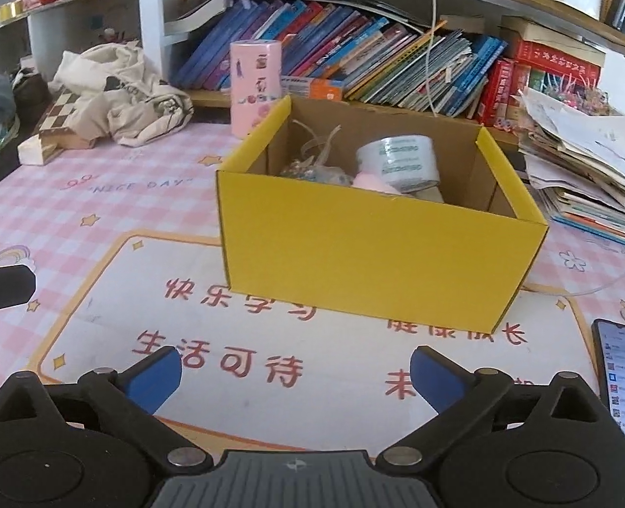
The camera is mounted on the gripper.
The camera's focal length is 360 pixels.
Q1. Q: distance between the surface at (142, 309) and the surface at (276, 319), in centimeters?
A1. 11.9 cm or so.

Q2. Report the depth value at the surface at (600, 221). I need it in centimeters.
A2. It's about 44.2 cm away.

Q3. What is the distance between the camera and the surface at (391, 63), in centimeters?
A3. That's 61.6 cm.

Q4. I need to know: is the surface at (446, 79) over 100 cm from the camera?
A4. Nope

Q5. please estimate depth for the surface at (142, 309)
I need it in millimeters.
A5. The depth is 297 mm.

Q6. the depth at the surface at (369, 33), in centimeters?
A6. 58.7 cm from the camera.

